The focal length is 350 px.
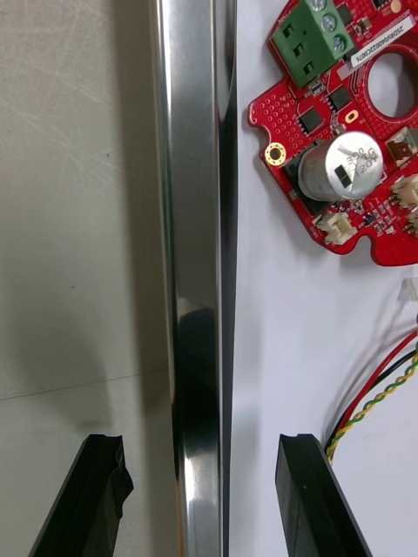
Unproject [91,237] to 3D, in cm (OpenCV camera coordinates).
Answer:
(-3.0, -1.1, 9.5)

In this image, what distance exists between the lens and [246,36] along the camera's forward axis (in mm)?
92

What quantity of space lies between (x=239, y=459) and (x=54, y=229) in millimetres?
110

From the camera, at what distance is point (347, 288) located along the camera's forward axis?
0.127 metres

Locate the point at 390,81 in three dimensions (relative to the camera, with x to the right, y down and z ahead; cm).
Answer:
(6.0, -6.3, 10.8)

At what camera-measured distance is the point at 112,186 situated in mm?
92

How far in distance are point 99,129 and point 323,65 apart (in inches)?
2.46

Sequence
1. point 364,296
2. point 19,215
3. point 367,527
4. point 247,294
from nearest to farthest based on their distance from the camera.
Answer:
point 19,215, point 247,294, point 364,296, point 367,527

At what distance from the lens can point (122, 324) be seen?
104 mm

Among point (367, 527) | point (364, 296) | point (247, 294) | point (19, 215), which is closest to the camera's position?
point (19, 215)

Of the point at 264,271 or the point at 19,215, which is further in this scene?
the point at 264,271

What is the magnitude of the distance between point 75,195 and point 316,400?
4.43 inches

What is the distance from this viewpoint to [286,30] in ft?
0.301

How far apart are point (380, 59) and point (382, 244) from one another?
58 millimetres

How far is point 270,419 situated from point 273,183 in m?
0.088

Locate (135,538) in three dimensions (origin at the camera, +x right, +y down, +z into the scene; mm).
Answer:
(-26, 101, 131)

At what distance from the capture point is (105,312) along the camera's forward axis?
10.2 cm

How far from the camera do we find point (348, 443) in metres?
0.151

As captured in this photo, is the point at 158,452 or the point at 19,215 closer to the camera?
the point at 19,215

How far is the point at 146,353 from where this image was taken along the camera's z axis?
110 mm

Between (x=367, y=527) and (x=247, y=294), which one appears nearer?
(x=247, y=294)

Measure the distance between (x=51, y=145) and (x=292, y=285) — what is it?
8.2cm

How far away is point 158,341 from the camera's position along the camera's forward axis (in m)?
0.110
